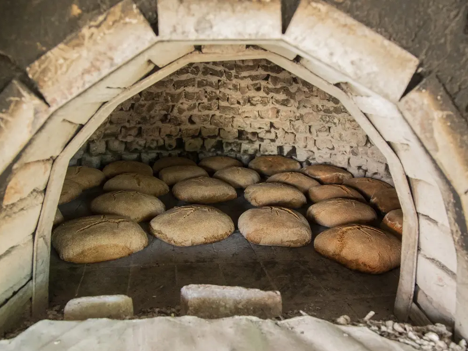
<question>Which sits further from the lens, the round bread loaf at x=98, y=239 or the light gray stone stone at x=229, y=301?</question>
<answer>The round bread loaf is the more distant one.</answer>
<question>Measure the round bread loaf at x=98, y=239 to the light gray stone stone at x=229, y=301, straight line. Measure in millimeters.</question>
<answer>roughly 678 millimeters</answer>
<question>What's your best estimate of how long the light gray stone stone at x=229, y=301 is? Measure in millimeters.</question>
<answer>I'd say 235 millimeters.</answer>
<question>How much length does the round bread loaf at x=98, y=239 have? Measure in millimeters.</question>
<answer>I'd put the round bread loaf at x=98, y=239 at 322 millimeters.</answer>
